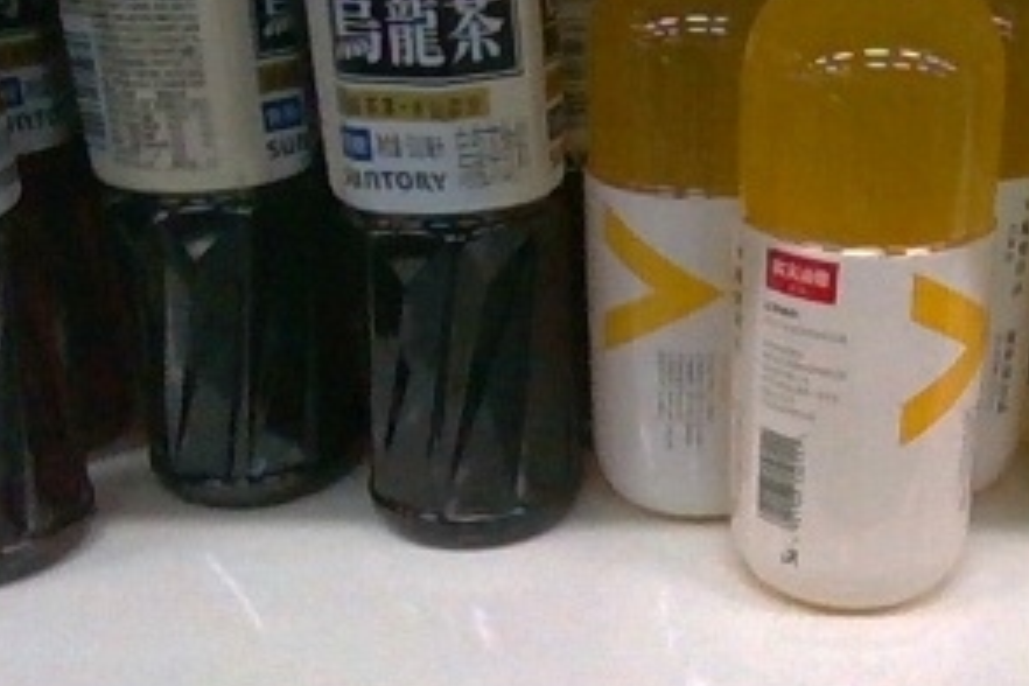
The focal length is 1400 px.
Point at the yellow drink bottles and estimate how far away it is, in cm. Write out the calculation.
Pixel: (866, 229)
Edge pixels: (744, 222), (992, 229)
Size in the image = √((992 − 744)² + (229 − 222)²) = 248 px
Real size ≈ 5.9 cm
Depth = focal length × real size / size in the image = 1400 × 5.9 / 248 = 33.3 cm
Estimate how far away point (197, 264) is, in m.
0.389
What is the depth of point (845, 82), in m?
0.313
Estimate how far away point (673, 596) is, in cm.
38.5
